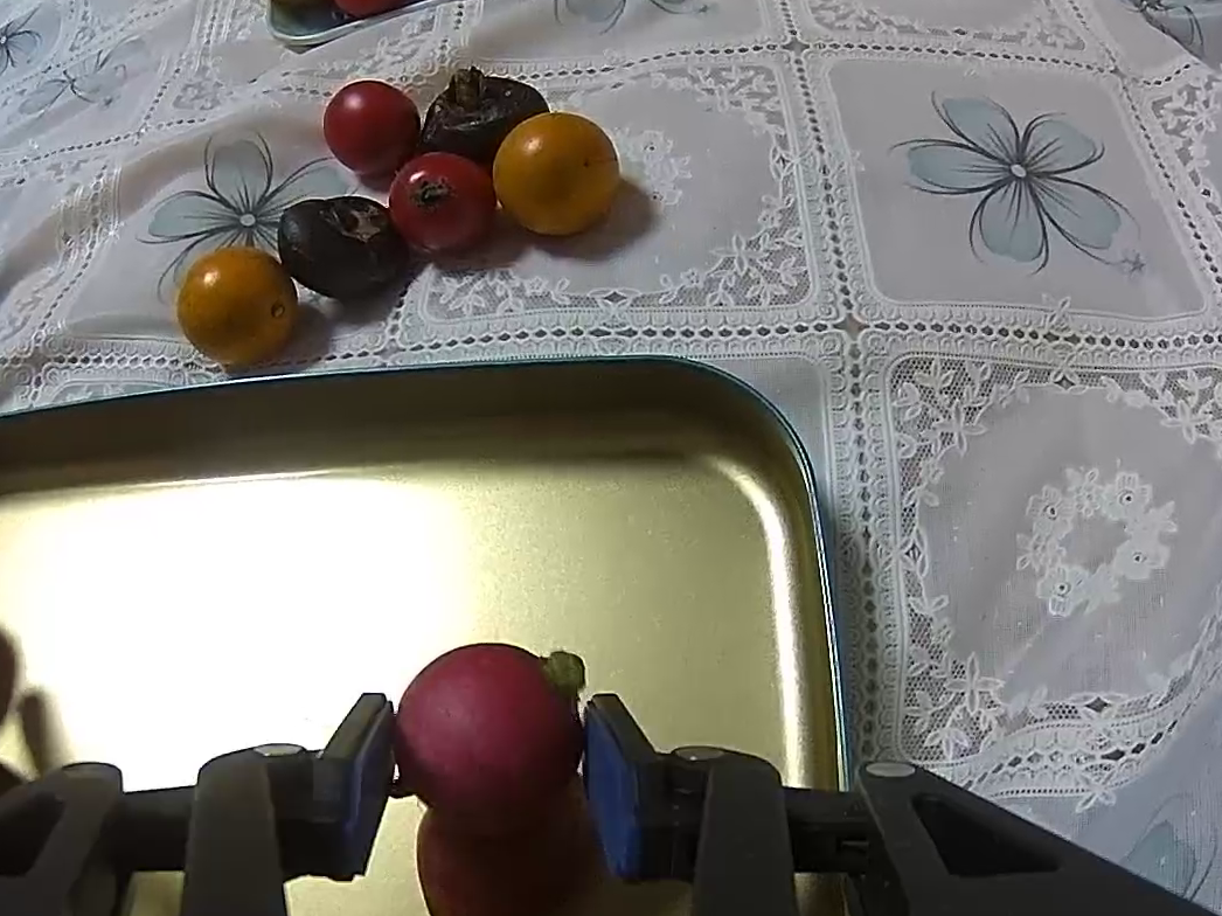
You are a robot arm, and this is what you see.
> Someone says the red fruit at (x=488, y=738) is nearer to the camera than the cherry tomato at (x=444, y=201). Are they right?
yes
> Going by the picture, should the gold metal tray at (x=196, y=570) be shifted left or right to make it more off-centre?
left
